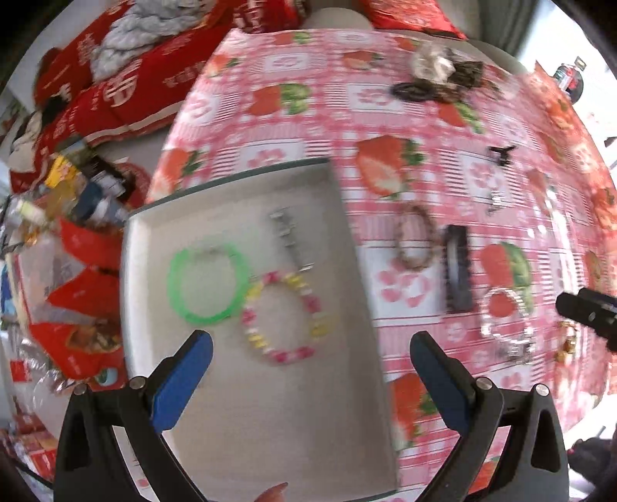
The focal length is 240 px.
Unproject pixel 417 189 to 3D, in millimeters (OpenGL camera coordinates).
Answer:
(107, 75, -215)

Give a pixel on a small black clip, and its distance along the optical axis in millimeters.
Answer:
(501, 153), 208 millimeters

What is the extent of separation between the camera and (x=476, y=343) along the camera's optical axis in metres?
0.174

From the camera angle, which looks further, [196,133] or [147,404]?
[196,133]

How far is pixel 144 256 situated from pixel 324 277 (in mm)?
189

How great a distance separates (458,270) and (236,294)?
200mm

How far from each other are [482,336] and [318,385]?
0.158 meters

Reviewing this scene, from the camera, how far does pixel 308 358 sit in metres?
0.177

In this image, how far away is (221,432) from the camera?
0.163 meters

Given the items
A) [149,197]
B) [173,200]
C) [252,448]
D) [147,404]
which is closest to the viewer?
[147,404]

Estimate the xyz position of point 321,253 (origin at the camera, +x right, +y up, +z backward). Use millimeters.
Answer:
(8, 8, -198)

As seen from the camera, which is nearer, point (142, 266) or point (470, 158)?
point (142, 266)

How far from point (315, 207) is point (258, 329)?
116mm

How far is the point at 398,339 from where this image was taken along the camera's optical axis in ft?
0.597

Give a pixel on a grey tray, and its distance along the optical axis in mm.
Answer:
(331,406), 166 mm

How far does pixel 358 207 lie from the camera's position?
0.214 metres

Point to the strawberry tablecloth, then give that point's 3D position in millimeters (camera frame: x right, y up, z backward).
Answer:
[308, 128], at (-3, 156, -243)

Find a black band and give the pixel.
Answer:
(456,268)

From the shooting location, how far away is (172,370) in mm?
70

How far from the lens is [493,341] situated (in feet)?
0.563

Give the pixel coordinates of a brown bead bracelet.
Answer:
[416,241]

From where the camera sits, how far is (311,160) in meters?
0.189

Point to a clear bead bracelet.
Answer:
(504, 321)
